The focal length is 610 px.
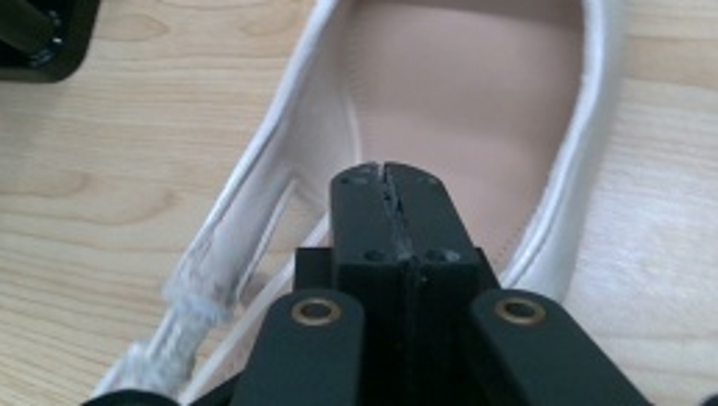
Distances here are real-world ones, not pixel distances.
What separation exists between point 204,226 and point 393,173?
79 millimetres

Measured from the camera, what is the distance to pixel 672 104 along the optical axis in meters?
0.17

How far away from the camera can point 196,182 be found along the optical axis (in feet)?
0.63

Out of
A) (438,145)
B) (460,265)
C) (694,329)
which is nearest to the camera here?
(460,265)

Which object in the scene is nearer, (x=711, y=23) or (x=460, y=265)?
(x=460, y=265)

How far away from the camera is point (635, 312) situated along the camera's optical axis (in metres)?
0.15

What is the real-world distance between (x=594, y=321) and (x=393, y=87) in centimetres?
8.3

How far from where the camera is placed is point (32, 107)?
0.21 m

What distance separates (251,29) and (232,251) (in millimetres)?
77

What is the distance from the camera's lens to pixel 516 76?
0.542ft

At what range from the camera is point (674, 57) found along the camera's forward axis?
6.58 inches

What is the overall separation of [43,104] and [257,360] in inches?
7.39

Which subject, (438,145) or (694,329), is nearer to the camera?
(694,329)

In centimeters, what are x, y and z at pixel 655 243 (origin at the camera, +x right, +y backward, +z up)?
(7.5, -15.8, -1.0)

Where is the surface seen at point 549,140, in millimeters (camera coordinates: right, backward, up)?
(51, -164, 17)

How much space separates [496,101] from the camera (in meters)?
0.17

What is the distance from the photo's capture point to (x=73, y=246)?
19.6 centimetres

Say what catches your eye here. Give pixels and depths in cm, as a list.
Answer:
- shoe [468, 59]: 16.9 cm
